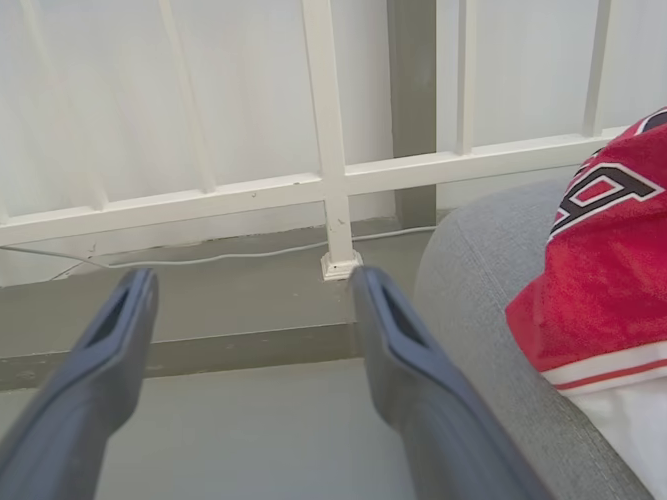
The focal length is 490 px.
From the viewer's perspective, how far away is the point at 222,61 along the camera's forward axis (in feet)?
3.121

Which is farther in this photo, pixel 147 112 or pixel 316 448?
pixel 147 112

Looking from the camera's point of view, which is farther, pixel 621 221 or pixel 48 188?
pixel 48 188

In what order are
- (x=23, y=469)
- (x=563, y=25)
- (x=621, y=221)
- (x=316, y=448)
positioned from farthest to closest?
1. (x=563, y=25)
2. (x=316, y=448)
3. (x=621, y=221)
4. (x=23, y=469)

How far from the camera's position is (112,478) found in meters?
0.640

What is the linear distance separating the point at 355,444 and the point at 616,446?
0.450 metres

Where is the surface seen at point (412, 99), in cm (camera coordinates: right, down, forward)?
(14.6, -28.9, 98.5)

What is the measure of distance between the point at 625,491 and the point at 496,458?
233mm

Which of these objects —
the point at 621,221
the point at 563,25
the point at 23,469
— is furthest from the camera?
the point at 563,25

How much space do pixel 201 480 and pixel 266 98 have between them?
717 millimetres

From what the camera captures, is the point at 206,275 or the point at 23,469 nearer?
the point at 23,469

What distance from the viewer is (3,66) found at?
2.952ft

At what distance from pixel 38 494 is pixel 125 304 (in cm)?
4.2

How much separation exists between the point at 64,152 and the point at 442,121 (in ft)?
2.652

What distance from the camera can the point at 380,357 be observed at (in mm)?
94

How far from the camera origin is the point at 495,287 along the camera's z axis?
1.402 ft

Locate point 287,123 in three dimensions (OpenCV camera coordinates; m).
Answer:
(-0.099, -0.265, 1.026)

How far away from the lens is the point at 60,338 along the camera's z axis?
80.7cm

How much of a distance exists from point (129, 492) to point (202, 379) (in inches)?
8.50

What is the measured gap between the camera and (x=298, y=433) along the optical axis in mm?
700

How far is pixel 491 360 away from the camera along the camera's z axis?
38.5 cm

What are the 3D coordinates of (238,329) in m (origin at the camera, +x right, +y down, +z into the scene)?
(-0.158, 0.132, 0.799)

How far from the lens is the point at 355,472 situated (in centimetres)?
64.3
